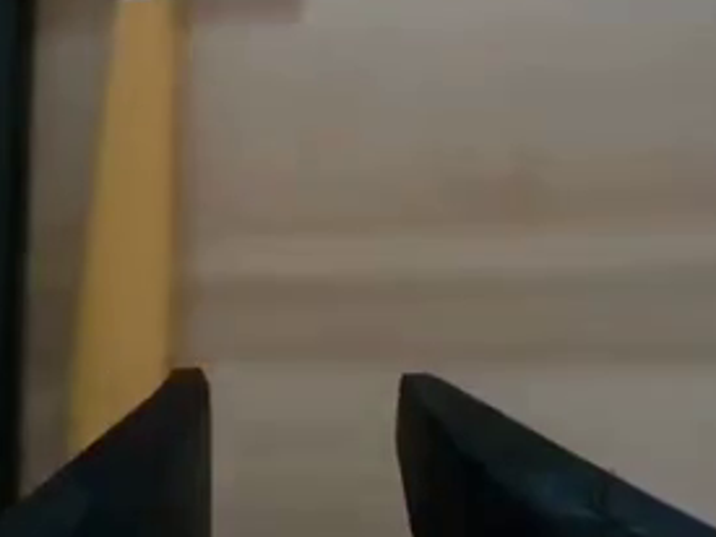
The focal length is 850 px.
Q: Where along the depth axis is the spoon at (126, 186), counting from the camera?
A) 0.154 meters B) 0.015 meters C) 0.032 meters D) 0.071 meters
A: A)
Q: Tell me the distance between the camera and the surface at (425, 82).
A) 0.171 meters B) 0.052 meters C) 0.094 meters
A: A)
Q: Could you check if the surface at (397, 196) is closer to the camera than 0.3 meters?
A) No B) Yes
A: B)
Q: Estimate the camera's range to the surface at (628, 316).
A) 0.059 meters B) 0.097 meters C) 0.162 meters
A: C)
